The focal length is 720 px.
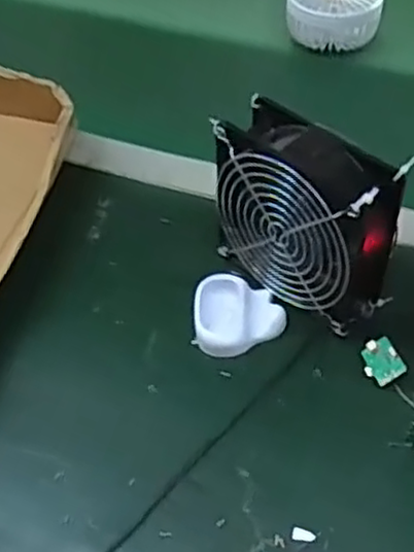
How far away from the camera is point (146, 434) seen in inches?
17.74

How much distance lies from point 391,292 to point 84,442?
234 millimetres

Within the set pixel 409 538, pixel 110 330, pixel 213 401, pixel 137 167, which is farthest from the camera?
pixel 137 167

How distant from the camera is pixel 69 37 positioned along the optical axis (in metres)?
1.004

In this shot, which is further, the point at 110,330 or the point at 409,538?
the point at 110,330

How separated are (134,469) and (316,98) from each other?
0.501 m

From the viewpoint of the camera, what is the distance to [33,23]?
3.212 feet

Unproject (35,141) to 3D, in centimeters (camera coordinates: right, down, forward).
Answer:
(-13.0, -10.1, 56.8)

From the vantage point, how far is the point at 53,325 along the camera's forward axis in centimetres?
51.1

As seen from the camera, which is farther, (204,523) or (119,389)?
(119,389)

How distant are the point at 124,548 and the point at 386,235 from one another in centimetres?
24.7

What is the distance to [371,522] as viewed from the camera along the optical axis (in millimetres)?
405

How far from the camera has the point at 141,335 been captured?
1.664ft

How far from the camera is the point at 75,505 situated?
420mm

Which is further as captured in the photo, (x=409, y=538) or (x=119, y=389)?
(x=119, y=389)

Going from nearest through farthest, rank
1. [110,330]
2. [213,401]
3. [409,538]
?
[409,538] < [213,401] < [110,330]

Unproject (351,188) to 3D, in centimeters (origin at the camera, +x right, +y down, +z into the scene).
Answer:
(8.2, -4.8, 41.4)

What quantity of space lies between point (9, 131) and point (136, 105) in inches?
19.30

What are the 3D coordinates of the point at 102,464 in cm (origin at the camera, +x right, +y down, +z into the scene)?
(-6.5, 11.7, 43.7)

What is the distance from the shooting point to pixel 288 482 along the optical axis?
16.70 inches

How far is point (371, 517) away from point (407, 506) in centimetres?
2.2

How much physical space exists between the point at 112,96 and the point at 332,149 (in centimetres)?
66.8

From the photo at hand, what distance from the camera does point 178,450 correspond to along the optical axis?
0.442 meters
